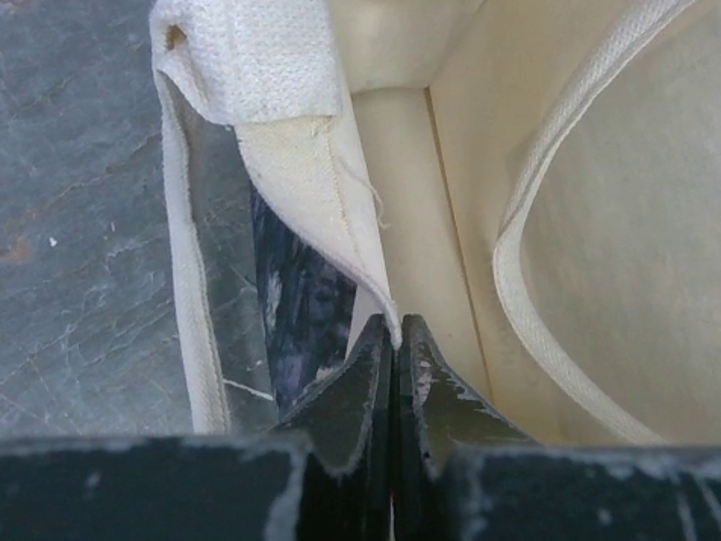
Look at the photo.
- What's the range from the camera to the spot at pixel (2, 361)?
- Approx. 34.3 cm
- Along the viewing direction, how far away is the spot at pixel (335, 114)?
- Approx. 12.6 cm
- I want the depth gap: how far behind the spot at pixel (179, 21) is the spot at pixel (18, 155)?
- Approx. 24.1 cm
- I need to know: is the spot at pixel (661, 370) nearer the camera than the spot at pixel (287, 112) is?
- No
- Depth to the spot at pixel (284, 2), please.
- Approx. 11.8 cm
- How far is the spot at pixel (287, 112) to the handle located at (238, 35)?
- Approx. 1.7 cm
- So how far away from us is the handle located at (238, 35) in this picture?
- Approx. 11.5 cm
